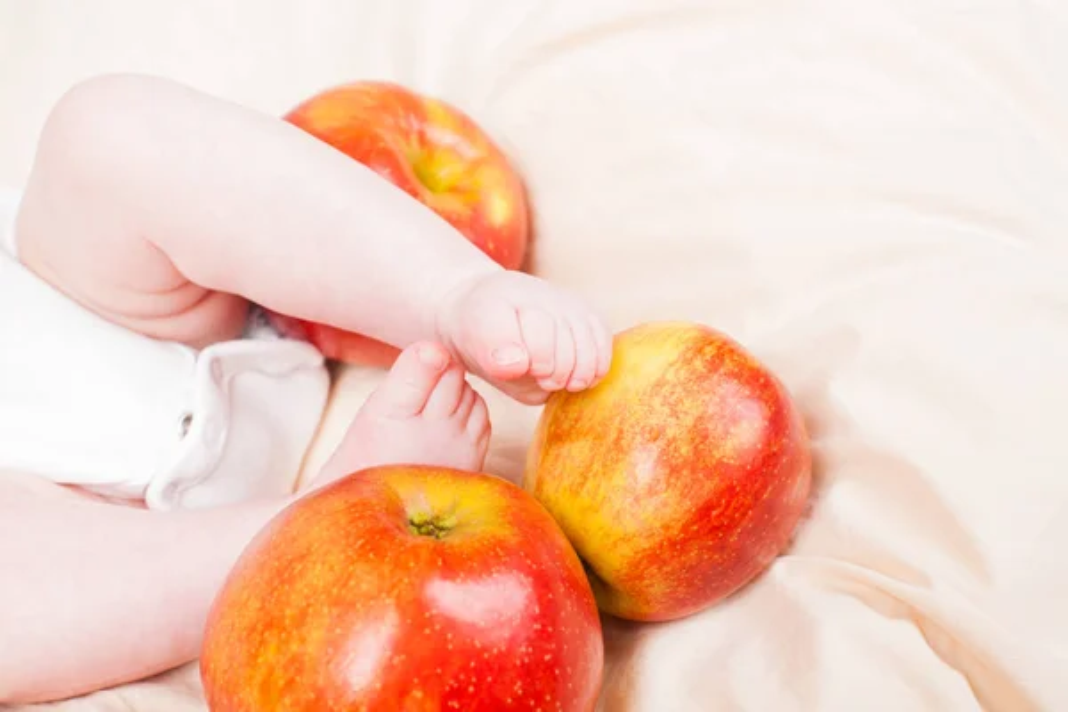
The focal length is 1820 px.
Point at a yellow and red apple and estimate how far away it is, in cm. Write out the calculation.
Position in the image: (673, 472)
Endpoints: (634, 618), (709, 330)
Size in pixels = √((709 - 634)² + (618 - 330)²) = 298 px
Real size ≈ 7.6 cm
Depth = focal length × real size / size in pixels = 1820 × 7.6 / 298 = 46.4 cm
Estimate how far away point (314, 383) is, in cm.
60.4
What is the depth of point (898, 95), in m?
0.537
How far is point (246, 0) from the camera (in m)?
0.669
